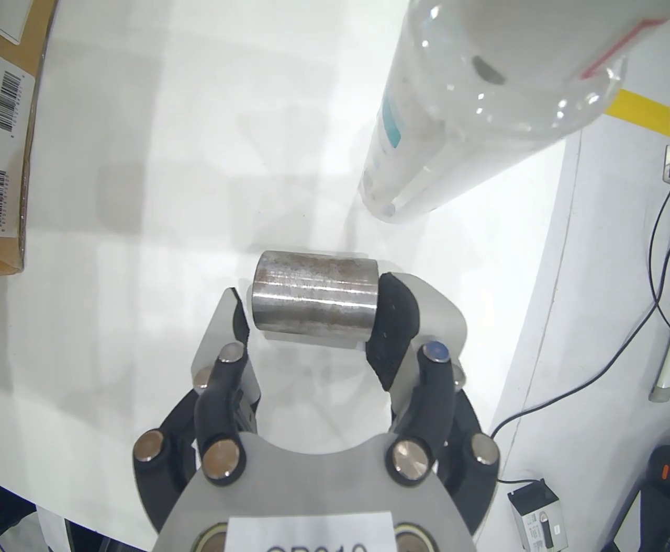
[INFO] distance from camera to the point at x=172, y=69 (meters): 0.130
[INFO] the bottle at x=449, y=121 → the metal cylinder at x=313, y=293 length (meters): 0.076
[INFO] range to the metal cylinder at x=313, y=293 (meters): 0.106
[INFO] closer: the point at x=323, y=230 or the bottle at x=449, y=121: bottle at x=449, y=121
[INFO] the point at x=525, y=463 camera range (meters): 0.742
